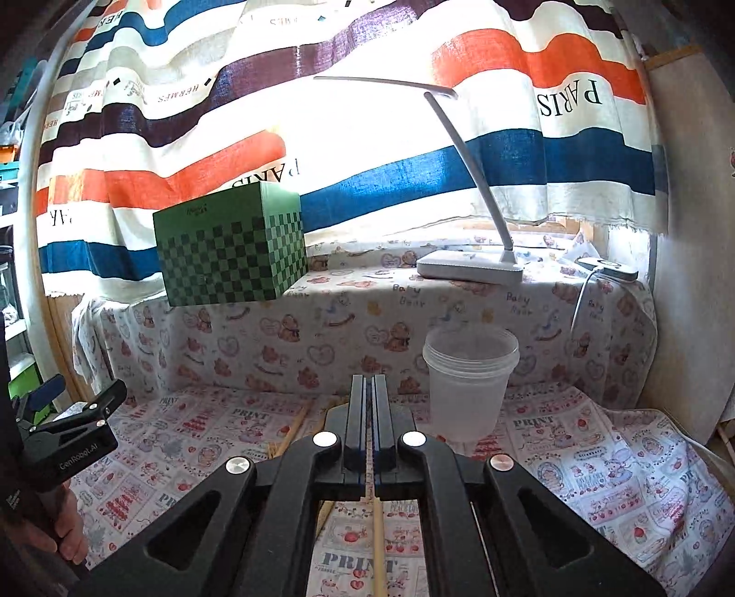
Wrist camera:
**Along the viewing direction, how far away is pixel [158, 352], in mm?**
Around 378 mm.

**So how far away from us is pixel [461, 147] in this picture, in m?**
0.277 m.

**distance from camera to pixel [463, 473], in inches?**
Maybe 2.5 in.

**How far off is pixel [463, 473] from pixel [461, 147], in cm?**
Approximately 32.8 cm.

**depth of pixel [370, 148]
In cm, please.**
The depth is 36.3 cm.

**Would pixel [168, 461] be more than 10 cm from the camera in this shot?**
yes

